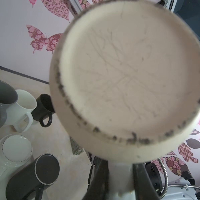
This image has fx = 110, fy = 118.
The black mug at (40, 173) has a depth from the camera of 32.7 cm.
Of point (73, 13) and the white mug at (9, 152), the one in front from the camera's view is the white mug at (9, 152).
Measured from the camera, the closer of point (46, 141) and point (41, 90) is point (46, 141).
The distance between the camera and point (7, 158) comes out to 30.4 cm.
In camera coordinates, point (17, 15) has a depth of 47.9 cm.
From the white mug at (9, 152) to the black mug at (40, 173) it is 8.7 cm.
